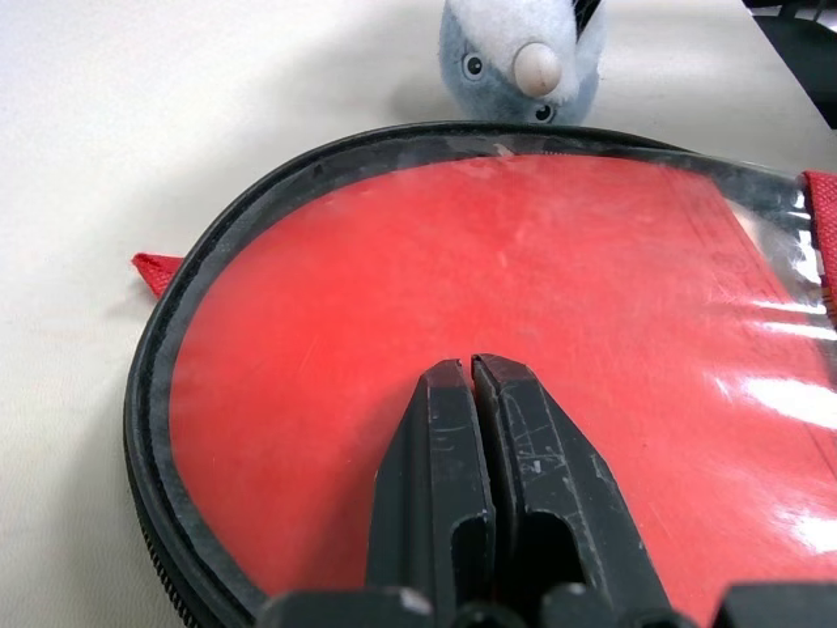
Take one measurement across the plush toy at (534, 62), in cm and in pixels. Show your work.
Physical span ≈ 6.2 cm
Edge pixels: (440, 62), (598, 62)
Span in the image = 598 - 440 = 158 px
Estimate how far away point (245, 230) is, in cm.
13.9
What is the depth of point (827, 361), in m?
0.117
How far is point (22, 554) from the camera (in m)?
0.102
